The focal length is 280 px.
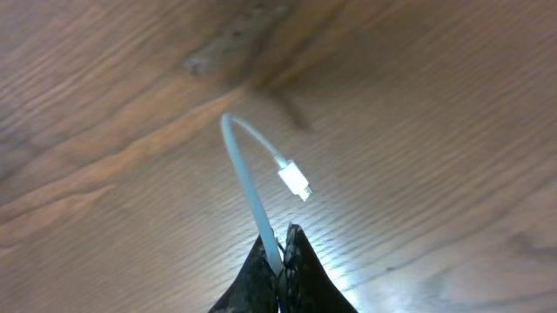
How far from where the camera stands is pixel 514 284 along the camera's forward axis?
0.206 meters

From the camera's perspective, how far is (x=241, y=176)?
21.2 cm

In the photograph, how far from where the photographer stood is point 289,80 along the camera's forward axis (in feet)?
0.666

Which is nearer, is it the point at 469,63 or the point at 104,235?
the point at 469,63

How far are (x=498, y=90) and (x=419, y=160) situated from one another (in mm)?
70

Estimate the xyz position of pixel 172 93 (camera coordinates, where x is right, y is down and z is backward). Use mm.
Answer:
(-77, -46, -210)

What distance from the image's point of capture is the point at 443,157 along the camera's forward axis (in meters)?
0.201

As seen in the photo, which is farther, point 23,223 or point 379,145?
point 23,223

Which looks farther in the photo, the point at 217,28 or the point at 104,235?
the point at 104,235

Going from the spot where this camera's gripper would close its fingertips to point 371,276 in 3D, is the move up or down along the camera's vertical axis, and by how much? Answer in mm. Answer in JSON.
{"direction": "down", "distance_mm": 58}

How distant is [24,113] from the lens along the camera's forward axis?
0.723 feet

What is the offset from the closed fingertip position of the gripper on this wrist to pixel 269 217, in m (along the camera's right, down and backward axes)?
(-0.005, 0.012, -0.120)

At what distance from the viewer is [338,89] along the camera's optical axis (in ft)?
0.660

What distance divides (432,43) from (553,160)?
0.117 metres

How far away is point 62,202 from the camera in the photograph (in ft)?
0.740

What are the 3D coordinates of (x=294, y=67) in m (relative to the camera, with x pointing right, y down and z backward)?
(0.013, -0.063, -0.202)

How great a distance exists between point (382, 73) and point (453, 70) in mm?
49

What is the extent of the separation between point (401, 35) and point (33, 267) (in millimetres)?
341

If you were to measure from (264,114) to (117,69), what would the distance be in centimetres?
11.7

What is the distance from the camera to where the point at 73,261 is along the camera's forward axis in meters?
0.230

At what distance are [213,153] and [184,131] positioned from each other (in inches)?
1.09

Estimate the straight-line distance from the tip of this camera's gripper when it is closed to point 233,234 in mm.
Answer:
130

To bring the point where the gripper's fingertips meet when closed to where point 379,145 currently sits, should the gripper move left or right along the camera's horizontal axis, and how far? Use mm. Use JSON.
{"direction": "right", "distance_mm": 74}

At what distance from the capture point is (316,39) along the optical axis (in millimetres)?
199

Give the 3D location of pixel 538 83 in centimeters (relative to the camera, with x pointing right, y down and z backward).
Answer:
(17.9, -4.9, -19.1)
